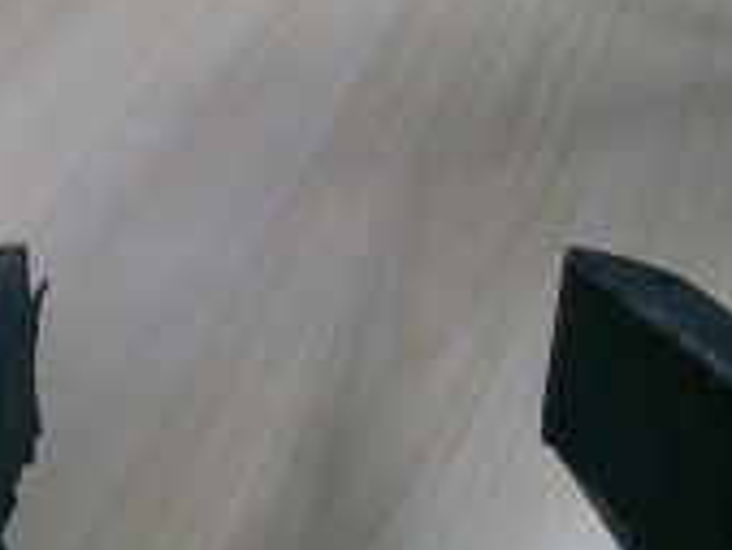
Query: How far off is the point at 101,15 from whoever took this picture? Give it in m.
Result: About 0.226 meters.
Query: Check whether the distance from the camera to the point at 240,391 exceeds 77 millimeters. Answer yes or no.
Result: Yes
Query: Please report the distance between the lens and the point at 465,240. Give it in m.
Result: Estimated at 0.202 meters.
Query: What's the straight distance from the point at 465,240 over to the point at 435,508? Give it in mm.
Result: The distance is about 60 millimeters.
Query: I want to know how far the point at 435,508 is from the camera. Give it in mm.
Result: Looks like 166 millimeters.
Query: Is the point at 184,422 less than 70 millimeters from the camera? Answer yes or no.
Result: No
